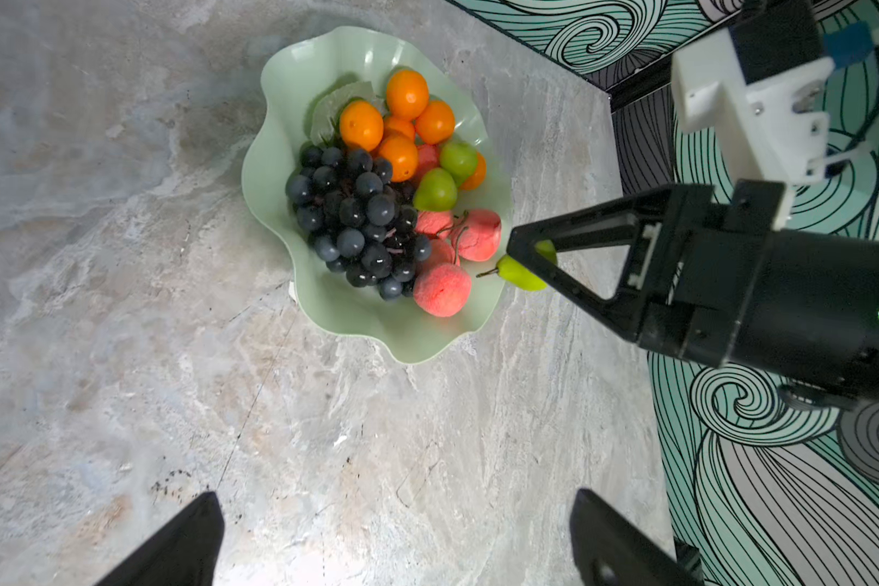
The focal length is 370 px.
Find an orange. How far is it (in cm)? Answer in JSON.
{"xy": [407, 84], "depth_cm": 27.2}
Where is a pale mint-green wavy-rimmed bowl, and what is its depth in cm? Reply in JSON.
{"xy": [352, 53], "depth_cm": 26.4}
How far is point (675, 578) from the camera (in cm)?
6.6
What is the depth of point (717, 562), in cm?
57.4
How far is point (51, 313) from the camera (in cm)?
19.9
